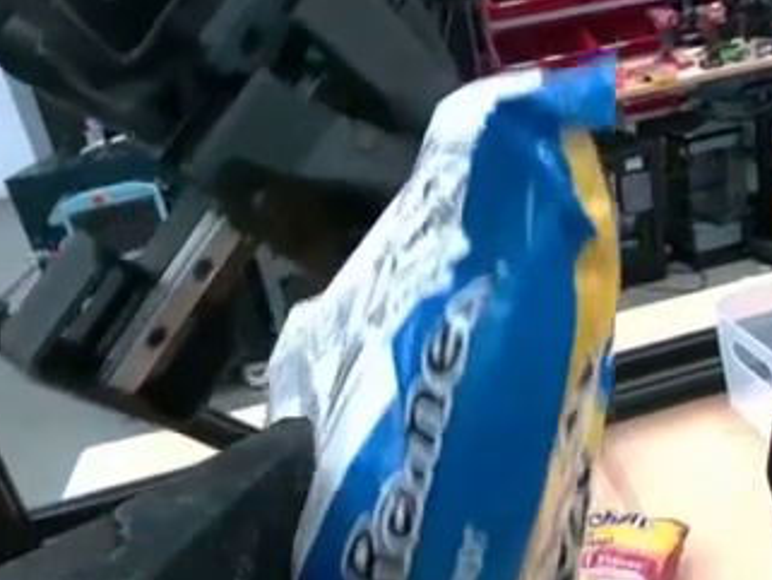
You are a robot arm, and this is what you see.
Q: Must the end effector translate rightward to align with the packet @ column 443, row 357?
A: No
